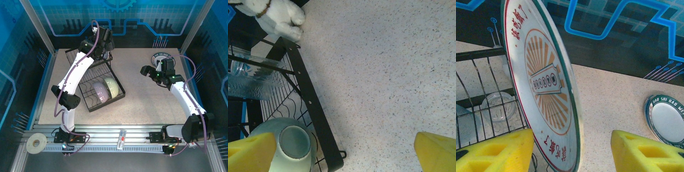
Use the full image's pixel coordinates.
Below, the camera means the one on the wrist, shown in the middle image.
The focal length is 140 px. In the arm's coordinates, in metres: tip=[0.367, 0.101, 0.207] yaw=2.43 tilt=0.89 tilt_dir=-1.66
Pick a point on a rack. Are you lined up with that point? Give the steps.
Rack: at (307, 96)
Where the gripper would land if lowered straight down: (408, 126)
Offset right in the image ≈ -0.207 m
Offset up in the image ≈ 0.067 m
Image right, in the arm's axes = (cos(yaw), sin(yaw)) = (cos(2.43), sin(2.43)) = (-0.757, 0.653)
Image up, in the arm's axes = (-sin(yaw), cos(yaw)) = (-0.653, -0.757)
Move = offset right × image right + offset up × image up = -0.207 × (-0.757, 0.653) + 0.067 × (-0.653, -0.757) = (0.113, -0.186) m
Target = tip + move = (0.367, 0.101) + (0.113, -0.186) = (0.480, -0.085) m
Length of the move = √(0.113² + (-0.186)²) = 0.218 m
Lined up (within 0.02 m)? 0.218 ≥ 0.02, so no
